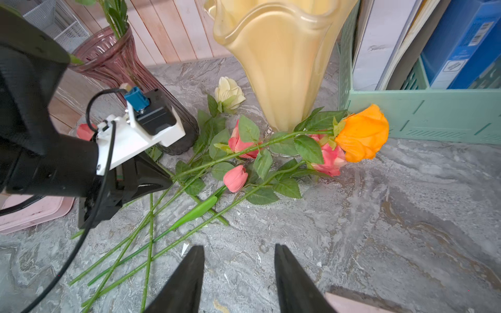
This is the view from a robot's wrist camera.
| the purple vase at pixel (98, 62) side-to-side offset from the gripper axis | 185 mm left |
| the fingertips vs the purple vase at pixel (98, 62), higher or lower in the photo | Lower |
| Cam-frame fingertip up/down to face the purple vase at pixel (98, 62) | Up |
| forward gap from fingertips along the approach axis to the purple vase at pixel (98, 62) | 186 mm |
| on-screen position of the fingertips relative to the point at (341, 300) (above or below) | Above |
